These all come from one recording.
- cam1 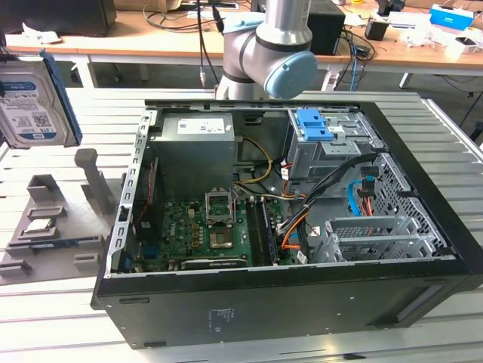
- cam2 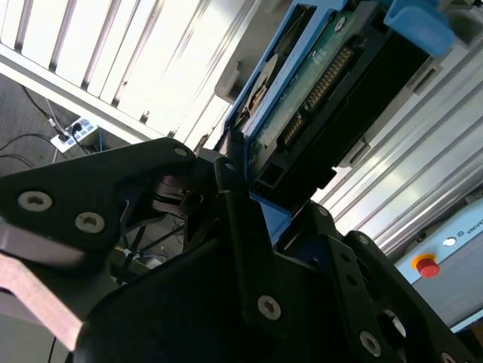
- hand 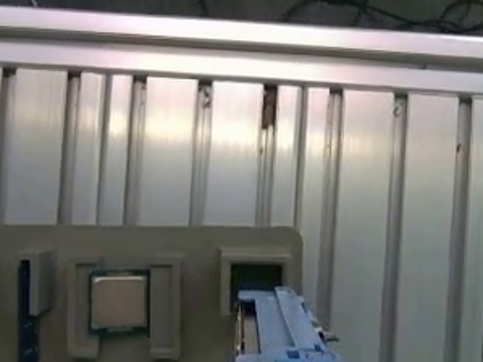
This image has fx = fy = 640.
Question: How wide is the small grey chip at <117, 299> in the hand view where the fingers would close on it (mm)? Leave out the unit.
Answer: 33

